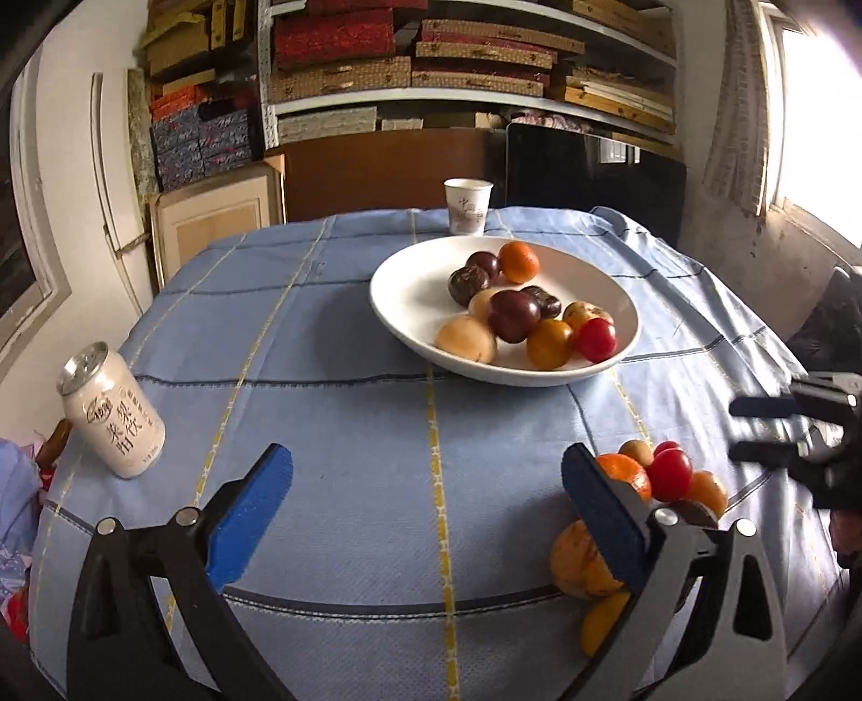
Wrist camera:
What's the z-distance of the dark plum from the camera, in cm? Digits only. 23.0
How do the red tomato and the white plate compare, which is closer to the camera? red tomato
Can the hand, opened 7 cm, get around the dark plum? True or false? true
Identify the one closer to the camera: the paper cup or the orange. orange
